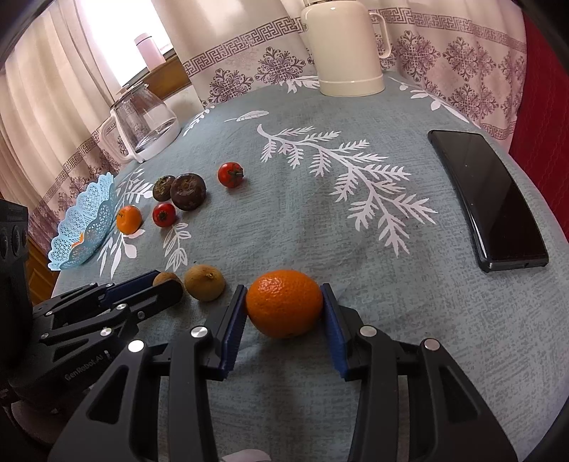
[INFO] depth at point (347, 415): 7.5 centimeters
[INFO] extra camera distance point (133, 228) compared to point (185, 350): 17.9 centimeters
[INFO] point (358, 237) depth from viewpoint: 14.2 centimeters
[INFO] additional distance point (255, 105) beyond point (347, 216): 23.9 centimeters
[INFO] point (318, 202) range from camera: 17.3 centimeters
